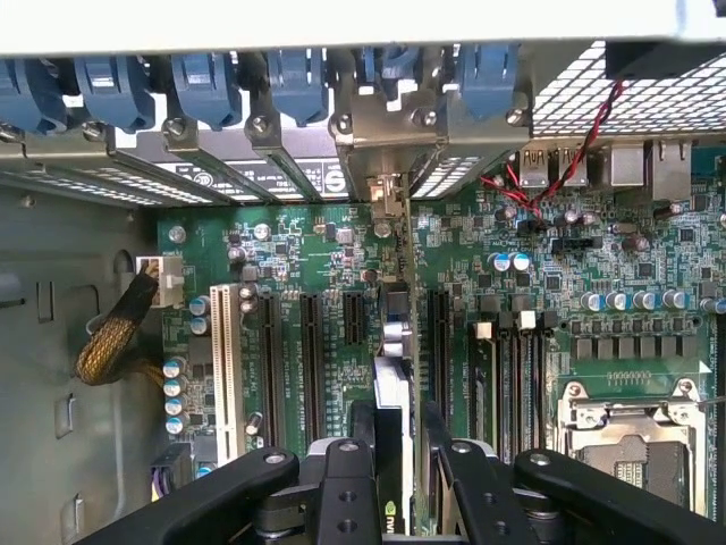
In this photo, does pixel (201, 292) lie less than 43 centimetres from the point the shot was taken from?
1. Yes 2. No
1
